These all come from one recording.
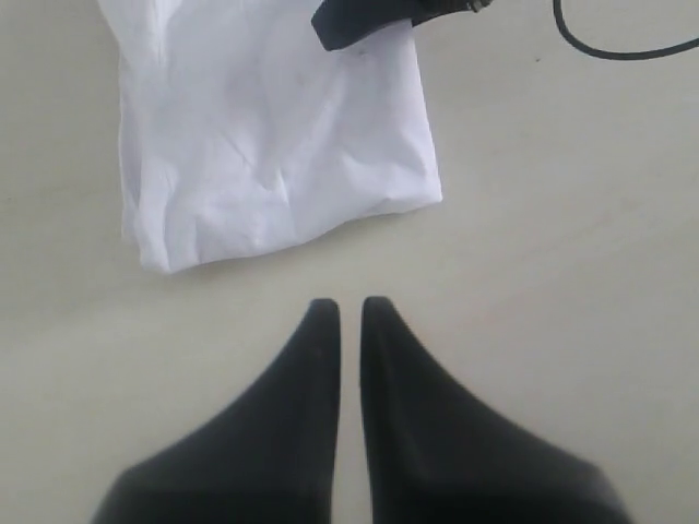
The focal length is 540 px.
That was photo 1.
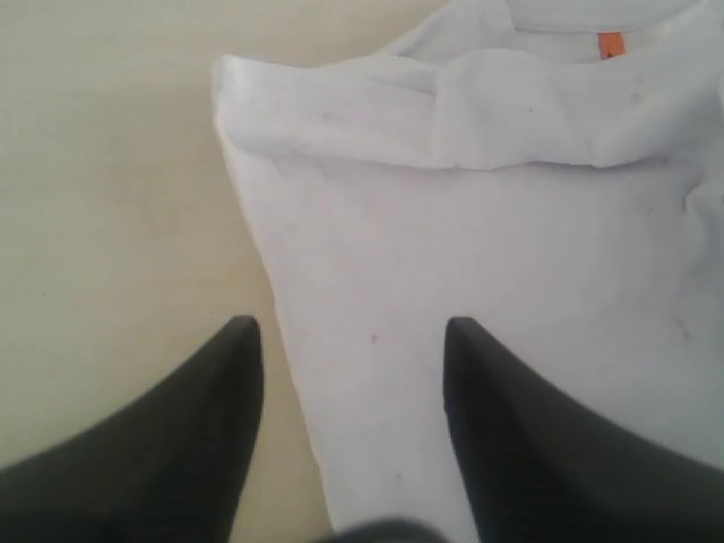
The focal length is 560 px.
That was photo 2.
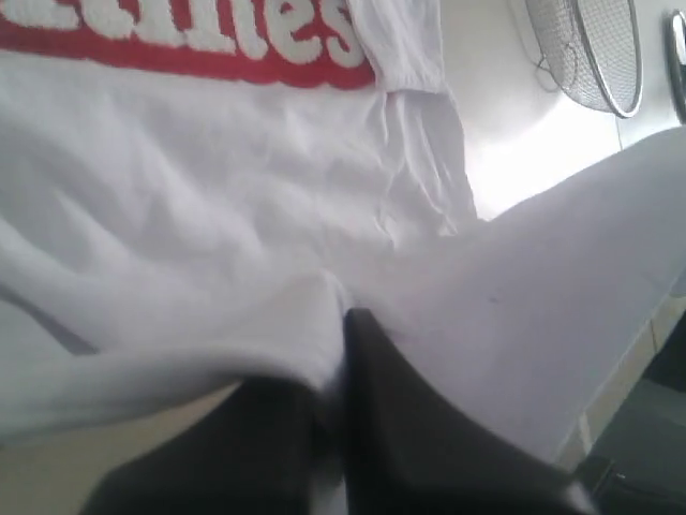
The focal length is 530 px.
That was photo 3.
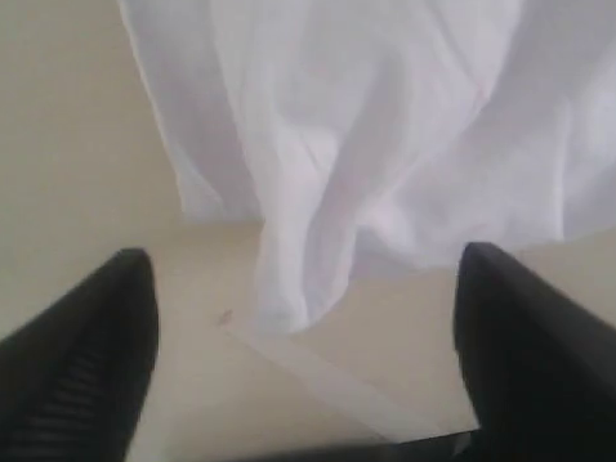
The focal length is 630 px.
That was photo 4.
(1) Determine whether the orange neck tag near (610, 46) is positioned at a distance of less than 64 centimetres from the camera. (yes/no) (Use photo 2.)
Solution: Yes.
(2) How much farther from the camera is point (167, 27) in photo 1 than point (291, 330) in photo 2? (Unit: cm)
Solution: 15.0 centimetres.
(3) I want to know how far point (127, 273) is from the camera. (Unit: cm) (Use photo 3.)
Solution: 21.5 centimetres.
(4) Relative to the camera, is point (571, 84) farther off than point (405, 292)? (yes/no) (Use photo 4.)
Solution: No.
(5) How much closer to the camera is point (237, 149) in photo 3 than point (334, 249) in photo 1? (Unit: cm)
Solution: 13.8 centimetres.
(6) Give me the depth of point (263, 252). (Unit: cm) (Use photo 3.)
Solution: 26.3 centimetres.
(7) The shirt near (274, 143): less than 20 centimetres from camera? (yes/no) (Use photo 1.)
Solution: No.
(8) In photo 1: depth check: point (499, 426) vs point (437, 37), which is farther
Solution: Point (437, 37).
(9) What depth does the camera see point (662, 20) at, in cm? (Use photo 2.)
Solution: 34.0 centimetres.
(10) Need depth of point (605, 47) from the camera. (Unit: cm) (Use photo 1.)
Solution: 44.0 centimetres.
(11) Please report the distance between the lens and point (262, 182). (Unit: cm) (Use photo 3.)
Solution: 26.8 centimetres.
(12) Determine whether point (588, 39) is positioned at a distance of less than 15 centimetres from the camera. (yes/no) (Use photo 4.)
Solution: No.
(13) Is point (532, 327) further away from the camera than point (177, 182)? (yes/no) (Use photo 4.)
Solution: No.
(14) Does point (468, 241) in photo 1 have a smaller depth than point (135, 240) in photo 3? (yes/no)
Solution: No.
